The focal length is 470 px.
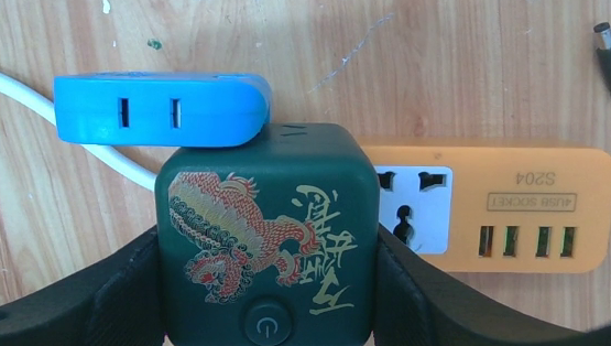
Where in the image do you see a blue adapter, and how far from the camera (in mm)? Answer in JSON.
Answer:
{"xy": [162, 109], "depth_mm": 117}

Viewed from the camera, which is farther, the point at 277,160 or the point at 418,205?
the point at 418,205

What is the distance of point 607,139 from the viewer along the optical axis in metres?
0.206

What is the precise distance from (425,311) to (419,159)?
99 mm

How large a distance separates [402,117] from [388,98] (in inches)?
0.40

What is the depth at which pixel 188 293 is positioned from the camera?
120 mm

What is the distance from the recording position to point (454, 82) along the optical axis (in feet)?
0.657

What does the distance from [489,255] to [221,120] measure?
12.3 centimetres

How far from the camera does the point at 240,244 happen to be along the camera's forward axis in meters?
0.118

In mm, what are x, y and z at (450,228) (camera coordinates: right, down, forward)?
(55, 21, 183)

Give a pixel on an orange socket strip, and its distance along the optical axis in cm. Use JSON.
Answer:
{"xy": [510, 207], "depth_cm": 18.1}

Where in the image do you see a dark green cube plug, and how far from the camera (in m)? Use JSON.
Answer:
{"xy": [265, 240], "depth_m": 0.118}

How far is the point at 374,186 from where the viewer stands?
0.119 m

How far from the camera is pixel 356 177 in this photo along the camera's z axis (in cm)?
11.7

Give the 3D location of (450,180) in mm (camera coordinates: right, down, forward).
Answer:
(54, 3, 177)

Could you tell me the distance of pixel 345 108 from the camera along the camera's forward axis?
0.202 m

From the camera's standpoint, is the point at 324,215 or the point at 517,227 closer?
the point at 324,215

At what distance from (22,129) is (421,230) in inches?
6.86

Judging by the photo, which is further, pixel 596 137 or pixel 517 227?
pixel 596 137

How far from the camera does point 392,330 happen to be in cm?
11.0
